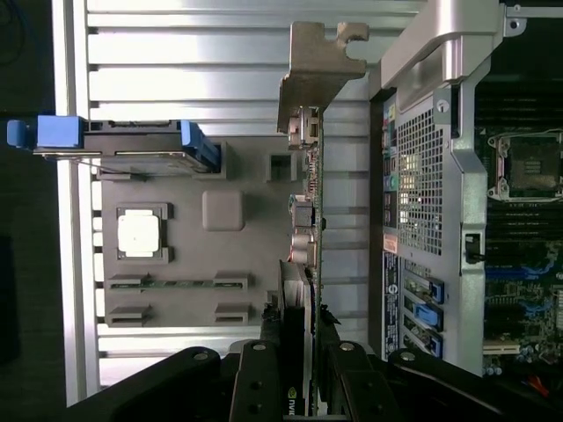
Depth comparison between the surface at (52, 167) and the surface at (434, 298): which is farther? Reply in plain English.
I think the surface at (52, 167).
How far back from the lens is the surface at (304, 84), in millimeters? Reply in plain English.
Roughly 115 millimeters from the viewpoint.
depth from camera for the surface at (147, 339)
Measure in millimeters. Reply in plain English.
The surface at (147, 339) sits about 389 millimeters away.
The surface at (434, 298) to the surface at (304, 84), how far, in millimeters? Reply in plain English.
Around 201 millimeters, point to point.
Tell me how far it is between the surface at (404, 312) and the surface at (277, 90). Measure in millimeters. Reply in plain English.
Straight line: 278 millimeters.
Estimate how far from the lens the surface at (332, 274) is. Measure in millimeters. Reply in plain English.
About 392 millimeters from the camera.
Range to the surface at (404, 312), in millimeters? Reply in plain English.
Close to 368 millimeters.
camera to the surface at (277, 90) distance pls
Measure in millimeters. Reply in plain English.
Maybe 381 millimeters.
